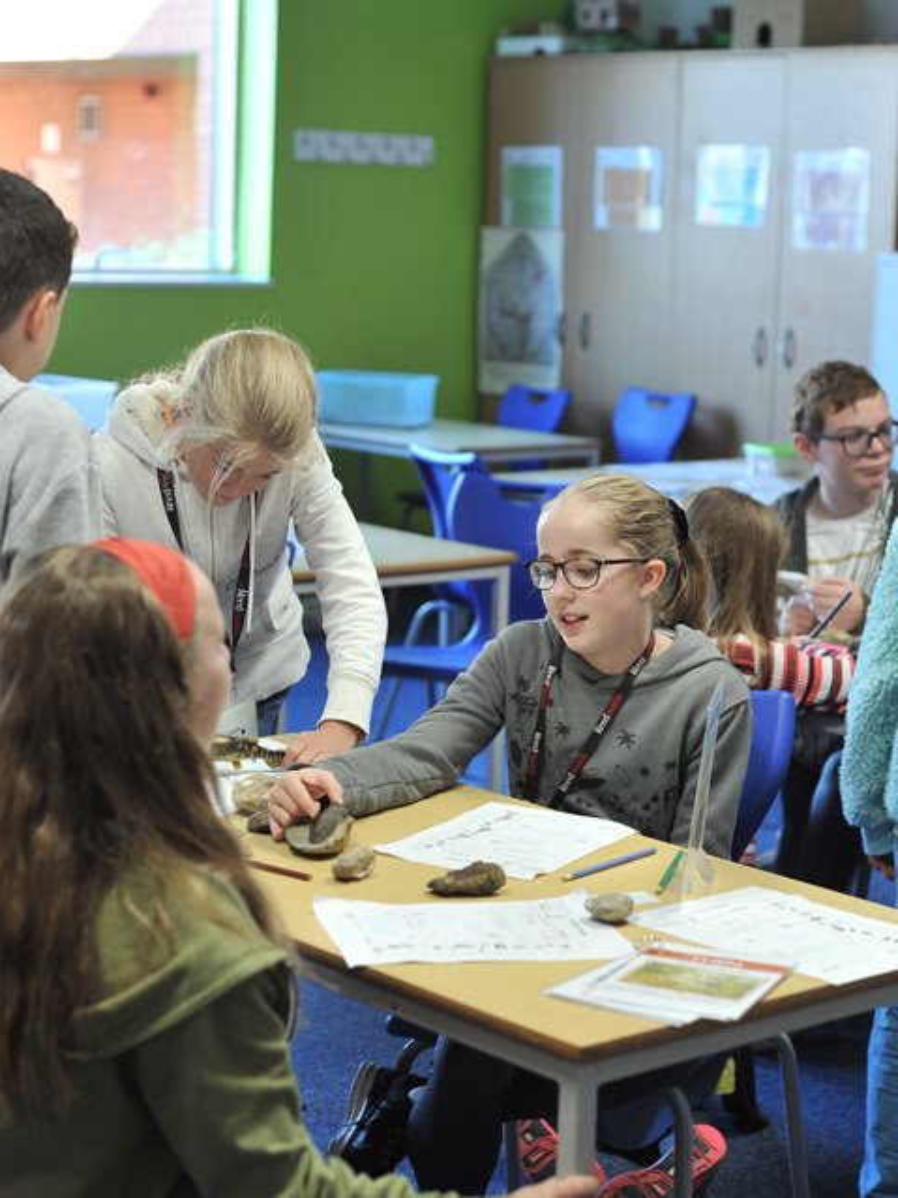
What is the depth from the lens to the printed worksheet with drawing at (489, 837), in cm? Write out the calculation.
Opposite edges: (376, 850), (634, 830)
True size across the view ≈ 28.6 cm
Apparent size = sqrt((634 - 376)^2 + (850 - 830)^2) = 259 px
Focal length ≈ 1790 px
Distance from the camera = focal length * true size / apparent size = 1790 * 28.6 / 259 = 197.7 cm
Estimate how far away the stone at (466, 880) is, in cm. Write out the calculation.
Opposite edges: (428, 881), (505, 881)
True size across the view ≈ 7.7 cm
Apparent size = 505 - 428 = 77 px
Distance from the camera = focal length * true size / apparent size = 1790 * 7.7 / 77 = 179.0 cm
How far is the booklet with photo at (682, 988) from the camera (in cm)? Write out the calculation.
Opposite edges: (545, 994), (788, 966)
True size across the view ≈ 21.0 cm
Apparent size = sqrt((788 - 545)^2 + (994 - 966)^2) = 245 px
Distance from the camera = focal length * true size / apparent size = 1790 * 21.0 / 245 = 153.4 cm
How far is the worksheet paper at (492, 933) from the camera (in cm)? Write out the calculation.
Opposite edges: (328, 937), (613, 927)
True size across the view ≈ 26.6 cm
Apparent size = sqrt((613 - 328)^2 + (937 - 927)^2) = 285 px
Distance from the camera = focal length * true size / apparent size = 1790 * 26.6 / 285 = 167.1 cm
